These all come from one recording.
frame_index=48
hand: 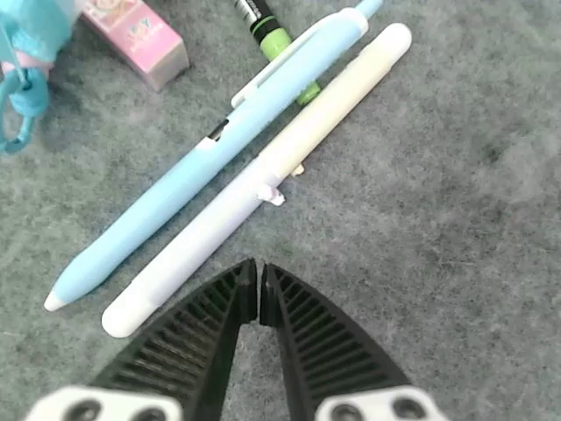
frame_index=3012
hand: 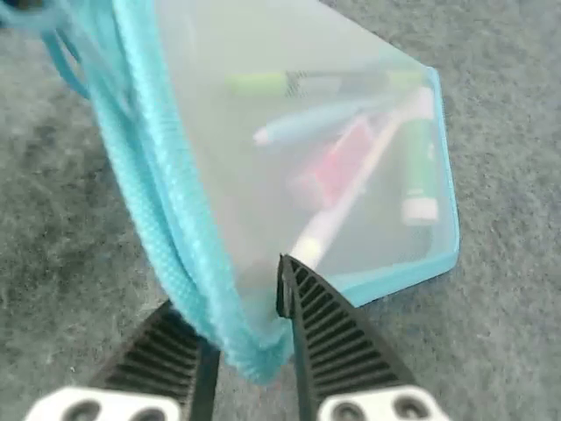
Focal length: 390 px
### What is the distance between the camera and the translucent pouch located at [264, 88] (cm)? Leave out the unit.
21.7

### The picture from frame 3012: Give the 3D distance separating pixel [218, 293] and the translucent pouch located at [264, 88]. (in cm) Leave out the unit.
14.8

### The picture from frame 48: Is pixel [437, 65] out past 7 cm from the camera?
Yep

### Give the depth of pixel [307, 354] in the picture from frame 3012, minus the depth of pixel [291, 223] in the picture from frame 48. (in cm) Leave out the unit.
-4.6

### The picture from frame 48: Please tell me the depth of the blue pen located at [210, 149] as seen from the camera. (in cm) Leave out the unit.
12.6

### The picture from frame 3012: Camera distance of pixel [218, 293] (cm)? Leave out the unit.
9.8

